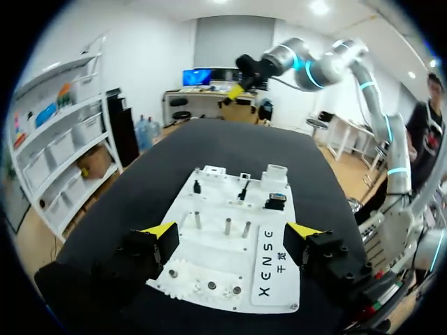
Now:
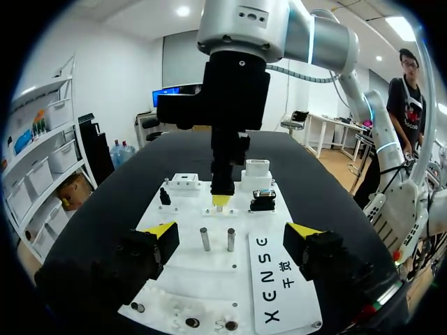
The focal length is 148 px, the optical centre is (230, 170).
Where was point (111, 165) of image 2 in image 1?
[134, 138]
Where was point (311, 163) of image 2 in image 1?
[325, 174]
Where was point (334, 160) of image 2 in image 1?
[352, 167]
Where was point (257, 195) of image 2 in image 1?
[271, 197]
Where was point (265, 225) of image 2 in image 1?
[273, 221]
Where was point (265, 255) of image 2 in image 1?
[269, 245]
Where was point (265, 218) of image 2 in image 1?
[274, 215]
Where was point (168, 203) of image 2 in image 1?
[199, 192]
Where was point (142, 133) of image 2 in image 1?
[168, 110]
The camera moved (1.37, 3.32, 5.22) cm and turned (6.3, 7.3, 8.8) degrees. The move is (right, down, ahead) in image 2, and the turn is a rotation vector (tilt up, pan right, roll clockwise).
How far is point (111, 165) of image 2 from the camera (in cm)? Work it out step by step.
Match in image 1: (134, 138)
Lens distortion: too large to triangulate
Depth by eye: about 134.7 cm
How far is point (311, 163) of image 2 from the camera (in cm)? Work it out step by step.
Match in image 1: (325, 174)
Lens distortion: too large to triangulate
Depth by eye: about 42.4 cm
